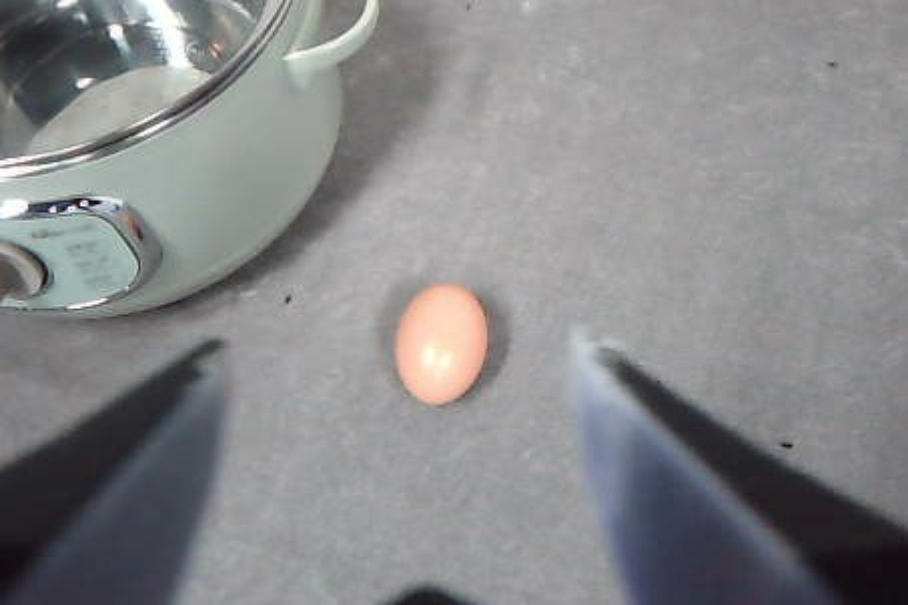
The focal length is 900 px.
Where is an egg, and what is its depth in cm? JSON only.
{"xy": [443, 333], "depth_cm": 41.3}
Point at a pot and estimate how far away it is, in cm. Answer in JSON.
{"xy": [65, 59], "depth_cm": 52.3}
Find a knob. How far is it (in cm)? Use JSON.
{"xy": [3, 269], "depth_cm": 38.6}
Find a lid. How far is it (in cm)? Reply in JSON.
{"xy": [15, 37], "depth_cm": 50.6}
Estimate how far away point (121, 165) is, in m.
0.370
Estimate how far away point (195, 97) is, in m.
0.375
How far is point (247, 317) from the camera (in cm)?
46.5
